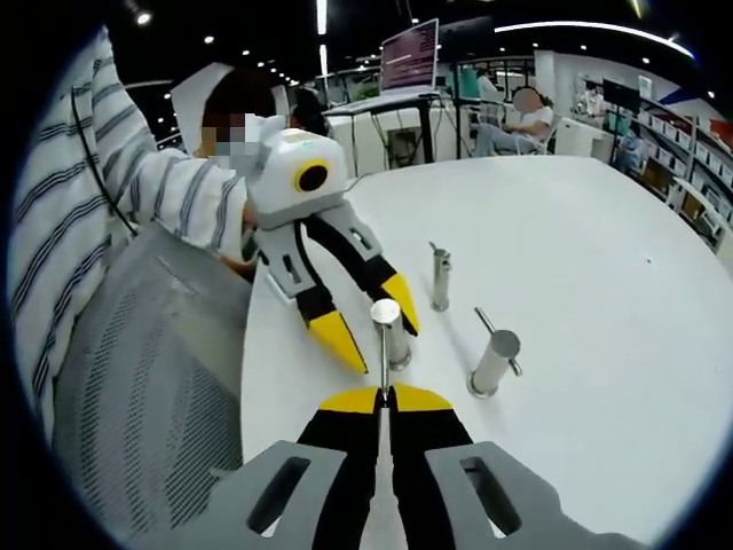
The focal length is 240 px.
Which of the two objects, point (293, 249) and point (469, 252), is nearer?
point (293, 249)

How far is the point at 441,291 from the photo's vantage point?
0.681ft

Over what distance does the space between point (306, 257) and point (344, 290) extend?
0.289 feet

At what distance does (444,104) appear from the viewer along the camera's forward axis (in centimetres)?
164.8

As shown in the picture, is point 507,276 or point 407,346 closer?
point 407,346

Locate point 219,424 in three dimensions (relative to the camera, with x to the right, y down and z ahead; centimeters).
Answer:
(-15.4, 14.2, 16.4)

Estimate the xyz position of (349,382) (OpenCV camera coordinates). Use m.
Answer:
(-0.024, 0.085, 0.185)

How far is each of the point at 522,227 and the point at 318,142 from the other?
11.70 inches

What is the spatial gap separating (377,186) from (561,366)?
43.6 centimetres

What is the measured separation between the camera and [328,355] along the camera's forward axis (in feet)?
0.67

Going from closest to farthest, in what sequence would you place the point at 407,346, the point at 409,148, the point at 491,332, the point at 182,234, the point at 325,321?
1. the point at 491,332
2. the point at 325,321
3. the point at 407,346
4. the point at 182,234
5. the point at 409,148

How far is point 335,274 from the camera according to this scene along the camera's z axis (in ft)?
0.93

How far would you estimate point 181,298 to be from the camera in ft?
0.65

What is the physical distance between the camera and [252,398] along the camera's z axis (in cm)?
17.8

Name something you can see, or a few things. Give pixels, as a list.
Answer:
- thin cotter pin (384,367)
- mesh chair (149,379)

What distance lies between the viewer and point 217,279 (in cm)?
25.5

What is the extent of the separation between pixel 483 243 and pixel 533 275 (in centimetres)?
7.8

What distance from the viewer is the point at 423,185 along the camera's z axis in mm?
440
